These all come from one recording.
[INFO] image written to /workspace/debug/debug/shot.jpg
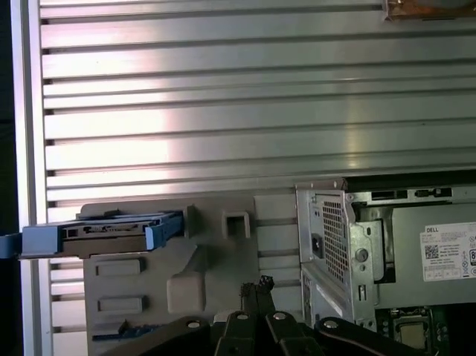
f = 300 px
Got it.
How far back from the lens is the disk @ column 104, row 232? Close to 8.7 inches.
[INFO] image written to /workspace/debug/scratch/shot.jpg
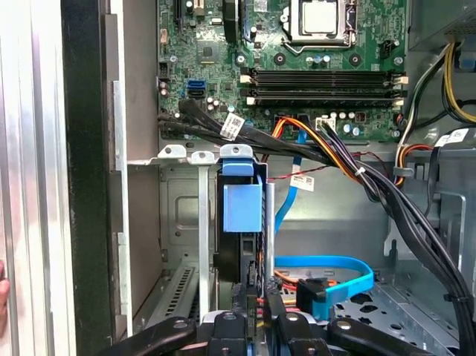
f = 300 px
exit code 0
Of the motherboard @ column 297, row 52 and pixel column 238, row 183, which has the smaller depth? Pixel column 238, row 183.
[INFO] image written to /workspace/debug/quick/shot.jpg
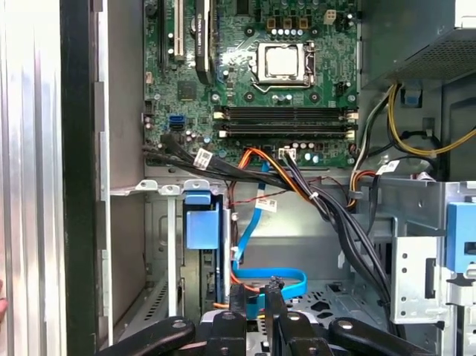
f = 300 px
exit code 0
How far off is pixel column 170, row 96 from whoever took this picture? Roughly 13.2 inches from the viewpoint.
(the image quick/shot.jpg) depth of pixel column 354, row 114 Roughly 12.7 inches from the viewpoint.
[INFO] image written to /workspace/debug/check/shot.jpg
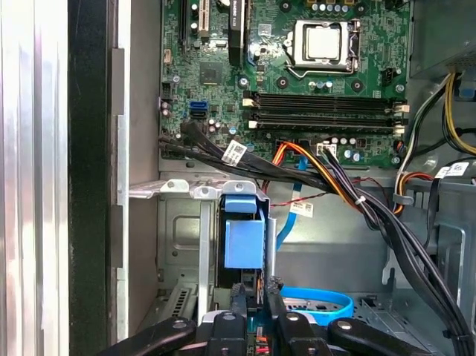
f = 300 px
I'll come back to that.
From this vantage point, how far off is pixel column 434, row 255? Estimated at 12.1 inches.
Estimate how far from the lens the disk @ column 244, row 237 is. About 6.2 inches from the camera.
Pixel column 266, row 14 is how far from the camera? It's 11.3 inches away.
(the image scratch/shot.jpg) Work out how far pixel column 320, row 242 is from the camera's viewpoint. 12.7 inches, roughly.
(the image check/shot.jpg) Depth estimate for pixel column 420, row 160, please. It's roughly 12.0 inches from the lens.
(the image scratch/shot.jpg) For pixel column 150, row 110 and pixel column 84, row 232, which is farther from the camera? Pixel column 150, row 110, I'd say.
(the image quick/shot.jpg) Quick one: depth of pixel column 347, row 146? Estimated at 13.5 inches.
